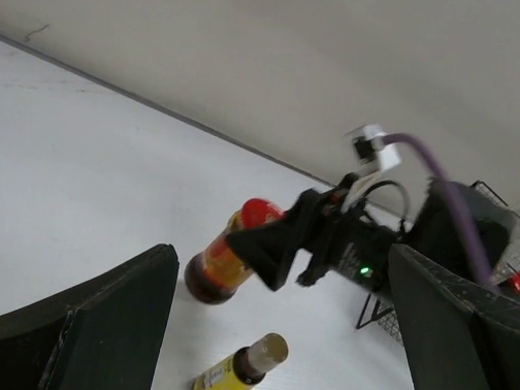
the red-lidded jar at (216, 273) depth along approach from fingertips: 14 centimetres
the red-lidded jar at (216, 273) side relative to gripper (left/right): left
